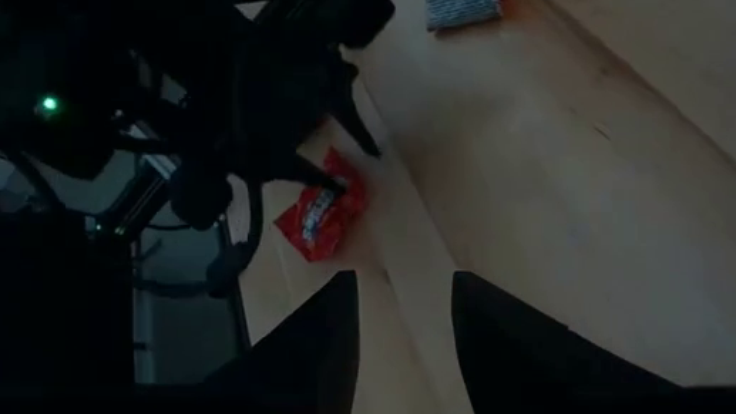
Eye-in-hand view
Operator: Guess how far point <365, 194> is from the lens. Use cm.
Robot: It's roughly 34.4 centimeters from the lens.
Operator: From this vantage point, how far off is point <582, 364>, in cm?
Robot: The camera is 6.2 centimeters from point <582, 364>.
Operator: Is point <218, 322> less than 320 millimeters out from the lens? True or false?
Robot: False
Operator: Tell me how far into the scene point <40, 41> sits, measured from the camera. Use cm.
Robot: It's 20.4 centimeters away.
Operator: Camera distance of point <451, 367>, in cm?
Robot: Looks like 26.1 centimeters.
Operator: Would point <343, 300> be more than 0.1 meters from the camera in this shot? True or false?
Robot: False
